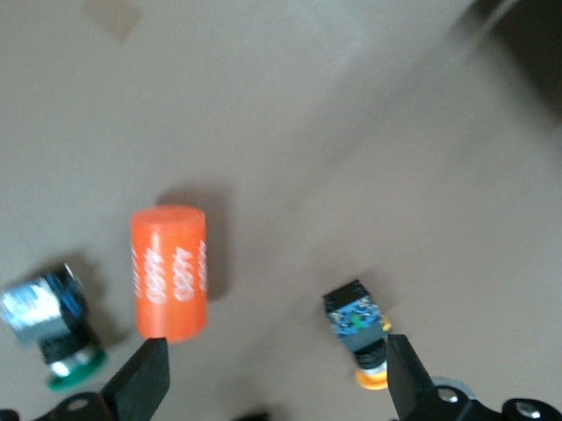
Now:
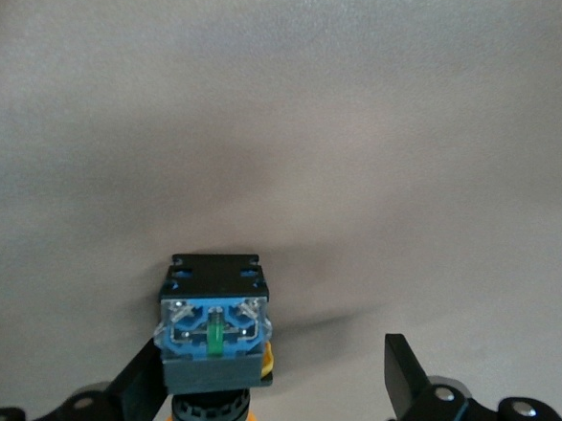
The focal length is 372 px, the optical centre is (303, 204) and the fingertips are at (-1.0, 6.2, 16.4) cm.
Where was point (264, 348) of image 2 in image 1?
[379, 317]
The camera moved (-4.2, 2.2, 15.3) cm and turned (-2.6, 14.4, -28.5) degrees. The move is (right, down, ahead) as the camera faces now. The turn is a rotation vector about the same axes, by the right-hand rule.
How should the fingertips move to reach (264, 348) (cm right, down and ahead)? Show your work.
In image 1: (379, 317)
Lens distortion: small
Without the rotation = (379, 317) rotated by (2.6, -14.4, 28.5) degrees = (230, 299)
Parallax in y = 299 - 348 = -49 px
Pixels from centre = 299 - 204 = 95 px
Depth = (focal length * move down - pixels from centre * move ahead) / parallax = (372 * 2.2 - 95 * 15.3) / (-49) = (818.4 - 1453.5) / (-49) = -635.1 / (-49) = 13.0 cm
Right of the camera = (x - centre x) * depth / focal length = (264 - 303) * 13.0 / 372 = -1.4 cm
Down from the camera = (y - centre y) * depth / focal length = (348 - 204) * 13.0 / 372 = 5.0 cm
From the fingertips = (right, down, depth) - fingertips = (-1.4, 5.0, 13.0) - (-1.0, 6.2, 16.4) = (-0.4, -1.2, -3.4) cm
Between the fingers? maybe
